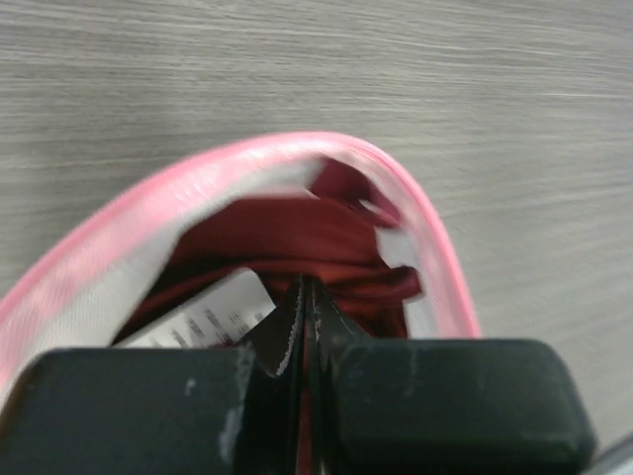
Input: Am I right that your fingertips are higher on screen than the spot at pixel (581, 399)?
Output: Yes
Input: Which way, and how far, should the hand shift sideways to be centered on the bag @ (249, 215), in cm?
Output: Left: 2.4 centimeters
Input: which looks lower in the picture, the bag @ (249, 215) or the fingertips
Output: The fingertips
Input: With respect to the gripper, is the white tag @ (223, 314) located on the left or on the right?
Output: Left
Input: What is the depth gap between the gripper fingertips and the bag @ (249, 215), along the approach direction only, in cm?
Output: 2.8 centimeters
